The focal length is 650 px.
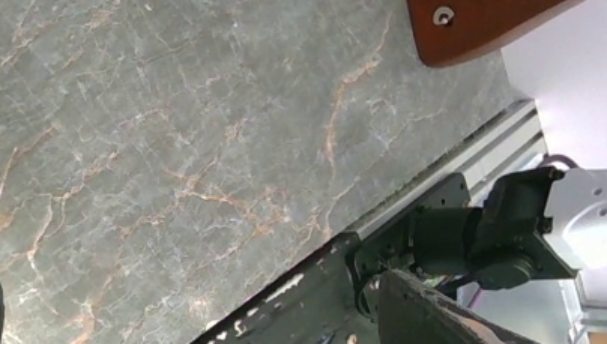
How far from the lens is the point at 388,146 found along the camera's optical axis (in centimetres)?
63.1

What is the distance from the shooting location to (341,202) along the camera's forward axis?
0.57 meters

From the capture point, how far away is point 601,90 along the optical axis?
31.63 inches

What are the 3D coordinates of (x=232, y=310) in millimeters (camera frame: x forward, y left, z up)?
(474, 53, -102)

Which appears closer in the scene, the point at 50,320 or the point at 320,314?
the point at 50,320

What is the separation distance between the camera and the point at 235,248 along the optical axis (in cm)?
48.3

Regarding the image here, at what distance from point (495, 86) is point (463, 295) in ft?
0.82

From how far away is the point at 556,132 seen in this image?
0.86 meters

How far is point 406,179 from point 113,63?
1.077 feet

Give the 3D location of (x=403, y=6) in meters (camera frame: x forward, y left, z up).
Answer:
(0.670, -0.094, 0.162)

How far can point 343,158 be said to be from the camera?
0.58 meters

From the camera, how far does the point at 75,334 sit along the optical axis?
380 mm

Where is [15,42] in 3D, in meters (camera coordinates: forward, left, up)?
(0.369, 0.172, 0.078)

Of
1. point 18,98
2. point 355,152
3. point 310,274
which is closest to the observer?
point 18,98

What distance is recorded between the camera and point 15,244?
0.36 meters

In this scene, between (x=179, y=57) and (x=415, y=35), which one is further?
(x=415, y=35)

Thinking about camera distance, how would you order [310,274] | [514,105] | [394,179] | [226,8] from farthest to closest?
[514,105] > [394,179] > [310,274] > [226,8]

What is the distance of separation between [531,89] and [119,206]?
0.59 meters

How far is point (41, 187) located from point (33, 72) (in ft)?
0.23

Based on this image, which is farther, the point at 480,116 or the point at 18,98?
the point at 480,116

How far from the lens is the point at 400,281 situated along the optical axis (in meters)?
0.14

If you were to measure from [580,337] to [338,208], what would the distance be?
1.614 ft

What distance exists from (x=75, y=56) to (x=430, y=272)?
0.38 meters
